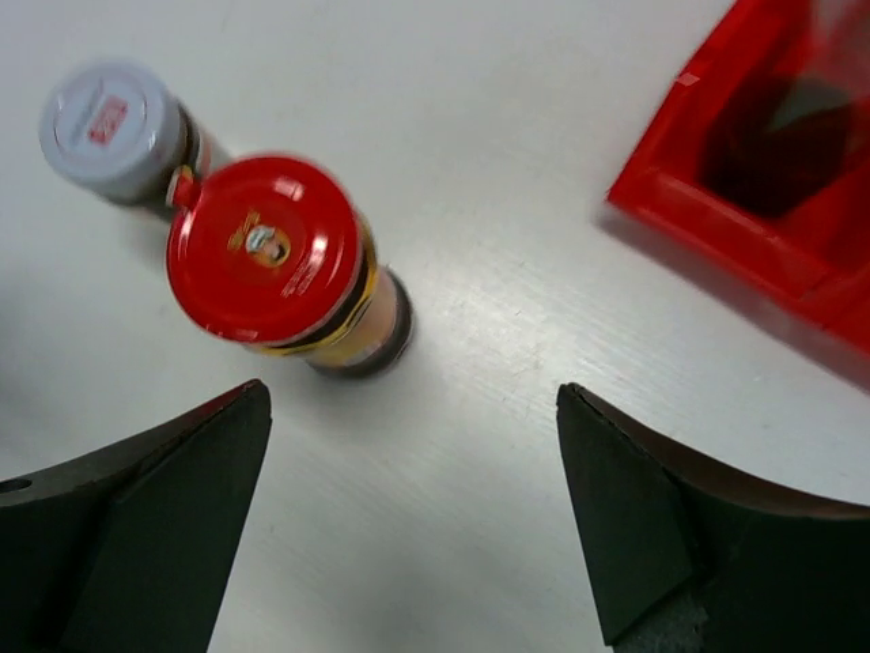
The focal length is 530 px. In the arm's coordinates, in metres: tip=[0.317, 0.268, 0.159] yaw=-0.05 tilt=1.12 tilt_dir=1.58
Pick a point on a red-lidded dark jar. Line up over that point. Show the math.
Red-lidded dark jar: at (272, 252)
Where the gripper would land: (454, 424)
Gap right in the picture ≈ -0.044 m
Gap up in the picture ≈ 0.043 m
Picture right, in the arm's axes = (cos(yaw), sin(yaw)) = (cos(-0.05), sin(-0.05)) = (0.999, -0.050)
Picture up, in the arm's axes = (-sin(yaw), cos(yaw)) = (0.050, 0.999)
Move = gap right × picture right + gap up × picture up = -0.044 × (0.999, -0.050) + 0.043 × (0.050, 0.999) = (-0.042, 0.045) m
Goal = tip + move = (0.317, 0.268) + (-0.042, 0.045) = (0.275, 0.313) m
Length of the move = √((-0.042)² + 0.045²) = 0.062 m
Already lined up (within 0.02 m)? 0.062 ≥ 0.02, so no
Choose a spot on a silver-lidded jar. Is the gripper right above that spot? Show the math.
Silver-lidded jar: at (109, 129)
Where the gripper would land: (454, 424)
Gap right in the picture ≈ -0.140 m
Gap up in the picture ≈ 0.118 m
Picture right, in the arm's axes = (cos(yaw), sin(yaw)) = (cos(-0.05), sin(-0.05)) = (0.999, -0.050)
Picture up, in the arm's axes = (-sin(yaw), cos(yaw)) = (0.050, 0.999)
Move = gap right × picture right + gap up × picture up = -0.140 × (0.999, -0.050) + 0.118 × (0.050, 0.999) = (-0.134, 0.125) m
Goal = tip + move = (0.317, 0.268) + (-0.134, 0.125) = (0.183, 0.393) m
Length of the move = √((-0.134)² + 0.125²) = 0.183 m
Lined up (within 0.02 m)? 0.183 ≥ 0.02, so no
